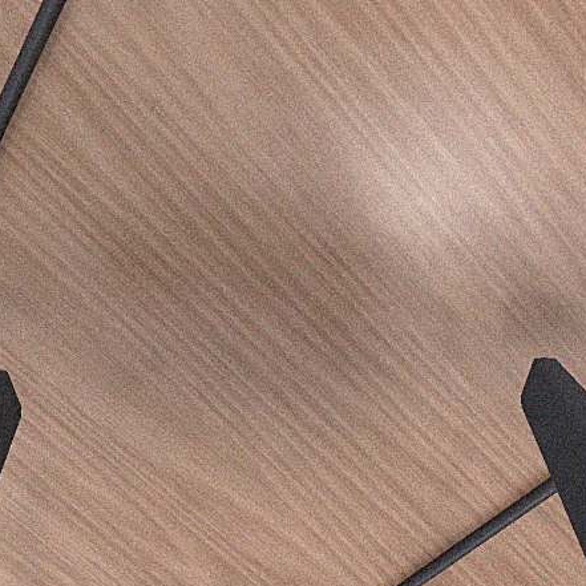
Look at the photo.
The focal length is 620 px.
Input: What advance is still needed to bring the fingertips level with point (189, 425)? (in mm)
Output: 15
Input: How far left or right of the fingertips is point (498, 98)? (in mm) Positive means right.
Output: 38
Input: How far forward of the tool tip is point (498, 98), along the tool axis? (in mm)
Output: 26
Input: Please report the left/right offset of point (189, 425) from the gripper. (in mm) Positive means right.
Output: -17
